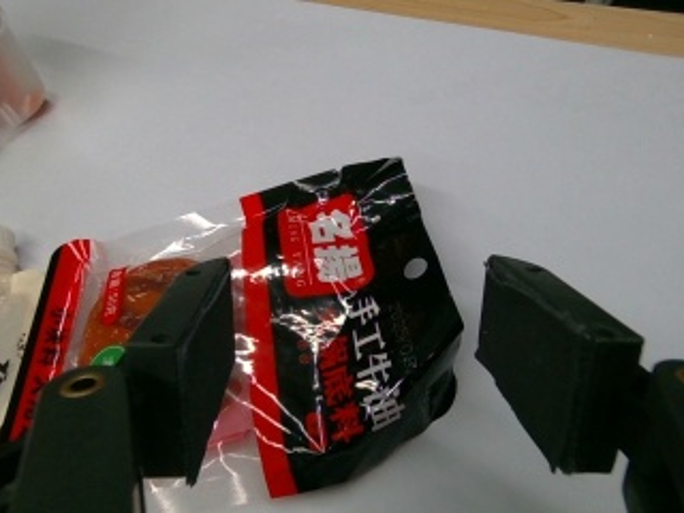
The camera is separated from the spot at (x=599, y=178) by 19.1 centimeters.
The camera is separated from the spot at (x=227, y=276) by 9.4 centimeters.
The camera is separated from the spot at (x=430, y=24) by 27.8 centimeters.
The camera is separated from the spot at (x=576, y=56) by 23.9 centimeters.
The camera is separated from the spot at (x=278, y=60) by 27.9 centimeters.
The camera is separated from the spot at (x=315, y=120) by 24.1 centimeters.
